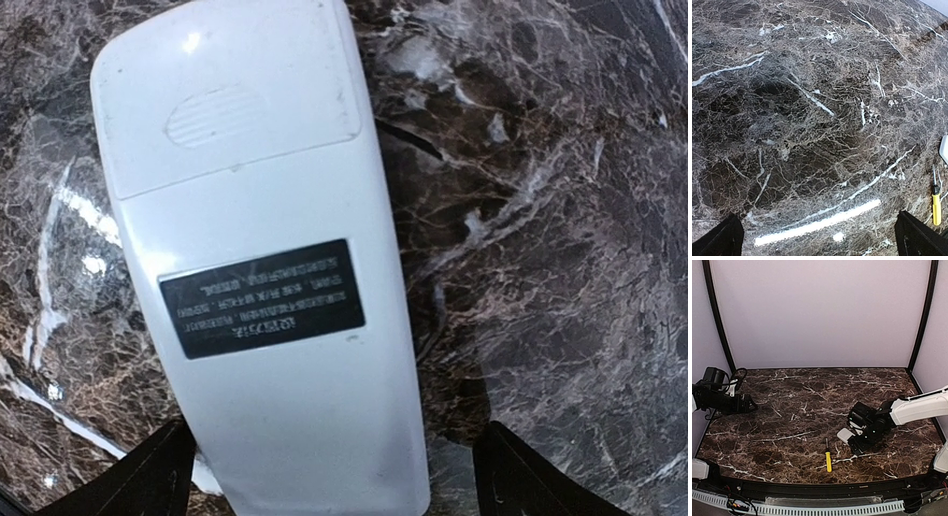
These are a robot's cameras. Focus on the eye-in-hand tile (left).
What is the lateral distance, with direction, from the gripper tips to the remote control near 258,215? Left: 1.3 cm
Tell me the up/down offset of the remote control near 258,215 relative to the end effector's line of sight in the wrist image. Up: 6.7 cm
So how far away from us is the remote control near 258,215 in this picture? About 6.3 cm
